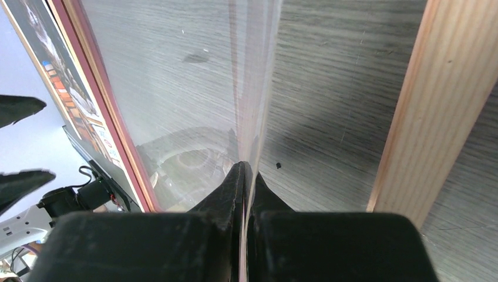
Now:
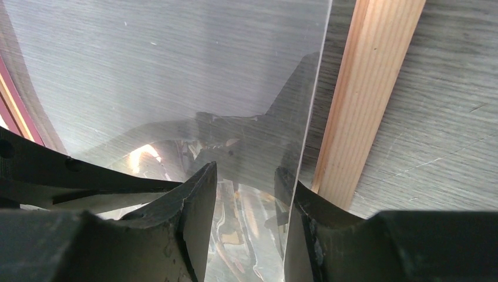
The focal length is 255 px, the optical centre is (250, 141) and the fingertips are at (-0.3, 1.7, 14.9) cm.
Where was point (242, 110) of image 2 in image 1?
[289, 122]
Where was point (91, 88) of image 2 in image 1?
[159, 91]
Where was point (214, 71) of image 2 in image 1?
[260, 80]
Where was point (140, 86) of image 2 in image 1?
[196, 91]
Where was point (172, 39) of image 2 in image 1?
[221, 45]
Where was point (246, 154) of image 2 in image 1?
[295, 169]
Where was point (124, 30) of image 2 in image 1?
[182, 38]
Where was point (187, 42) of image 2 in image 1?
[235, 49]
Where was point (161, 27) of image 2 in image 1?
[211, 34]
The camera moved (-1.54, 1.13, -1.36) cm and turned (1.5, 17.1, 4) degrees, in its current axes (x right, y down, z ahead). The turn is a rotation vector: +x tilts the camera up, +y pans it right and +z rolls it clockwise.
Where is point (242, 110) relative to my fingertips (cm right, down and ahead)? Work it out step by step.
Same point in image 1: (289, 122)
Lens distortion: small
With the camera's turn undone = (289, 122) rotated by (-1.5, -17.1, -4) degrees = (211, 129)
Parallax in x = 211 - 242 = -31 px
Pixels from centre = 211 - 250 = -39 px
Depth = (focal length * move right - pixels from centre * move ahead) / parallax = (255 * (-1.54) - (-39) * (-1.36)) / (-31) = (-392.7 - 53.04) / (-31) = -445.74 / (-31) = 14.4 cm
Right of the camera = (x - centre x) * depth / focal length = (242 - 250) * 14.4 / 255 = -0.5 cm
Down from the camera = (y - centre y) * depth / focal length = (110 - 141) * 14.4 / 255 = -1.8 cm
From the fingertips = (right, down, depth) - fingertips = (-0.5, -1.8, 14.4) - (-0.3, 1.7, 14.9) = (-0.2, -3.5, -0.5) cm
Would closing now pinch that exact spot? no
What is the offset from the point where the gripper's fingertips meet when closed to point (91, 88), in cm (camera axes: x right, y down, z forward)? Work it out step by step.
Same point in image 1: (159, 91)
Lens distortion: small
With the camera's turn undone = (159, 91) rotated by (-1.5, -17.1, -4) degrees = (57, 100)
Parallax in x = 57 - 91 = -34 px
Pixels from centre = 57 - 250 = -193 px
Depth = (focal length * move right - pixels from centre * move ahead) / parallax = (255 * (-1.54) - (-193) * (-1.36)) / (-34) = (-392.7 - 262.48) / (-34) = -655.18 / (-34) = 19.3 cm
Right of the camera: about -12.2 cm
Down from the camera: about -4.1 cm
From the fingertips = (right, down, depth) - fingertips = (-12.2, -4.1, 19.3) - (-0.3, 1.7, 14.9) = (-11.9, -5.8, 4.4) cm
Would closing now pinch that exact spot? no
